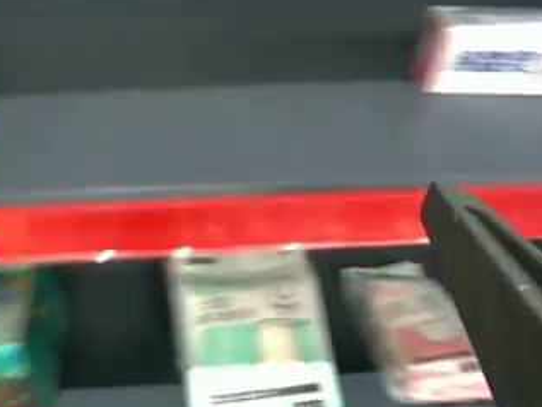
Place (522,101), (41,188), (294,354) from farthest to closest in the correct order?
(294,354) → (522,101) → (41,188)

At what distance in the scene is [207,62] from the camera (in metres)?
0.505

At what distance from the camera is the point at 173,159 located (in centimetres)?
38.5

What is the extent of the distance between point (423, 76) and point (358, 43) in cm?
8.7

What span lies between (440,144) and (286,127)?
4.24 inches

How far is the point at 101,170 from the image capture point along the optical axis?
368 millimetres

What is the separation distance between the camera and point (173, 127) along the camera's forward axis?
1.376 feet

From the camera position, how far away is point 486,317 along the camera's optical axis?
0.360ft

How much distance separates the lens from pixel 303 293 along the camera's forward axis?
0.698 meters

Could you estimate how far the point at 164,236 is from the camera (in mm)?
371

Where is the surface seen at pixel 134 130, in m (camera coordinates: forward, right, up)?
(0.411, -0.101, 0.054)

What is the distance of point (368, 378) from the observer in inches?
29.39

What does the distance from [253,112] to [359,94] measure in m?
0.090

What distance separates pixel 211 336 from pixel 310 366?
121 millimetres

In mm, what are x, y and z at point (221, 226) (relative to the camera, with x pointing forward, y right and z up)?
(377, -34, -16)

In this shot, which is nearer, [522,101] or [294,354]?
[522,101]

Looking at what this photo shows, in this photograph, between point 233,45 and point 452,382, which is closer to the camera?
point 233,45

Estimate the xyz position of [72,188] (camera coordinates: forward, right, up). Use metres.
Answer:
(0.350, -0.128, 0.010)

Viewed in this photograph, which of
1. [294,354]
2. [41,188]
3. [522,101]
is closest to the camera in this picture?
[41,188]

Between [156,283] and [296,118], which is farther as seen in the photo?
[156,283]

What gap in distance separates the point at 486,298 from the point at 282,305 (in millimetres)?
583

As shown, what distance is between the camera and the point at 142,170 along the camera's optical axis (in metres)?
0.373

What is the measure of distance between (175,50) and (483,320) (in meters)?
0.459
